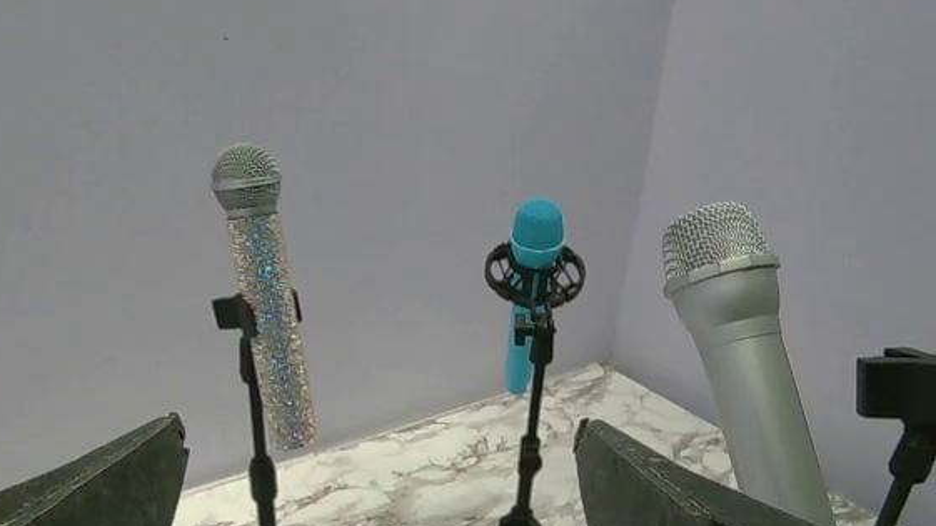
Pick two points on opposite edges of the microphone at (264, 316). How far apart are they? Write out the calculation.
Real span ~ 23.5 cm
Edge pixels: (240, 144), (284, 449)
Span in the image = sqrt((284 - 240)**2 + (449 - 144)**2) = 308 px
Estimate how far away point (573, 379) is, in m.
1.06
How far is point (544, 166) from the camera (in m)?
0.89
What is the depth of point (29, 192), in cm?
58.3
